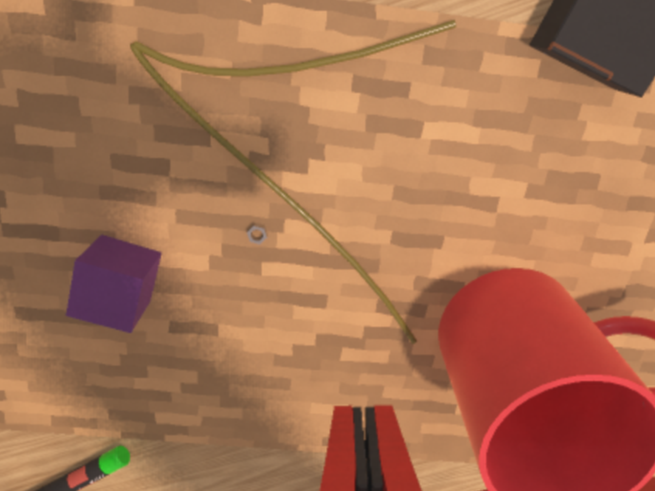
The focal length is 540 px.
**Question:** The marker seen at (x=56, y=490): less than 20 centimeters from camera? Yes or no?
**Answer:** no

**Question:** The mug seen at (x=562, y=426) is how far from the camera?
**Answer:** 29.1 centimeters

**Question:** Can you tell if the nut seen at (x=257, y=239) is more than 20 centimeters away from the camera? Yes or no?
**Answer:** yes

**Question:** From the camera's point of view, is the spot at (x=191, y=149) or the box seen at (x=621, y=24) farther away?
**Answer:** the spot at (x=191, y=149)

